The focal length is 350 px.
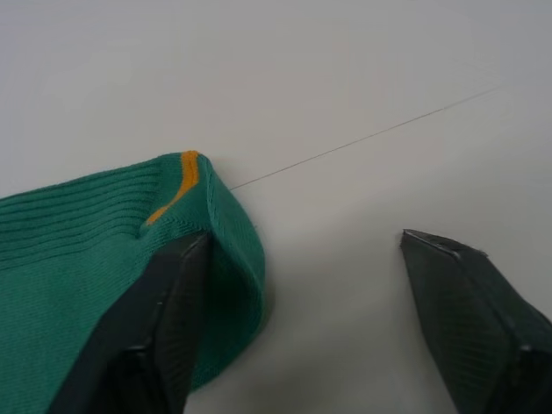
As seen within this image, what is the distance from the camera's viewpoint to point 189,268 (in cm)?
7.4

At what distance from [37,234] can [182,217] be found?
4.9 cm

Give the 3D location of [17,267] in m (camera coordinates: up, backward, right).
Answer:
(-0.018, -0.104, -0.079)

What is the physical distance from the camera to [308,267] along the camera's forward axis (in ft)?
0.334

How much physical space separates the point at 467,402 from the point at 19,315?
0.115 meters

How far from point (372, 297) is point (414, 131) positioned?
6.0cm

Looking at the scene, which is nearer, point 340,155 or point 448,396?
point 448,396

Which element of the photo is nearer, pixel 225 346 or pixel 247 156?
pixel 225 346

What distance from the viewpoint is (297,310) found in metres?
0.096

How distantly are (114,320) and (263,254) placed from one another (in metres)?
0.051

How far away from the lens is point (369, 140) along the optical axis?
119mm

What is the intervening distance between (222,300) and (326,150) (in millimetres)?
62

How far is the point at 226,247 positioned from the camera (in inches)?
3.47

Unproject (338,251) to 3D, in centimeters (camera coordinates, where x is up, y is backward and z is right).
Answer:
(-1.3, -10.3, 1.9)

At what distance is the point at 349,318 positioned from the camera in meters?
0.094

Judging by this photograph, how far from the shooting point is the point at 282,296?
0.325ft

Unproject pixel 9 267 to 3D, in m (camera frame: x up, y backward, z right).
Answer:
(-0.019, -0.104, -0.081)

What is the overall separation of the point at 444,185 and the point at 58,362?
0.402 feet

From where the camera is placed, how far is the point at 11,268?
104 millimetres

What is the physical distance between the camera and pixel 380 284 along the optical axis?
9.8 cm
